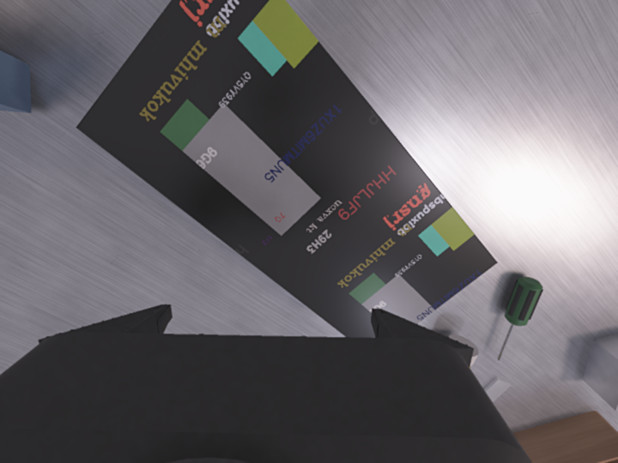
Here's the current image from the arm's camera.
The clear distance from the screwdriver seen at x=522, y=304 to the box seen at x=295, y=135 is 87 mm.
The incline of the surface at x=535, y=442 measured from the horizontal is 90°.
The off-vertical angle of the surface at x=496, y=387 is 88°.
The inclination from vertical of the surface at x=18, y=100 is 0°.
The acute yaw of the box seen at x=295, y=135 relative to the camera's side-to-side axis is 46°.
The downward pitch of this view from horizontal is 65°.
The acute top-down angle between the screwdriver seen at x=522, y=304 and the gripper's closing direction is 87°.
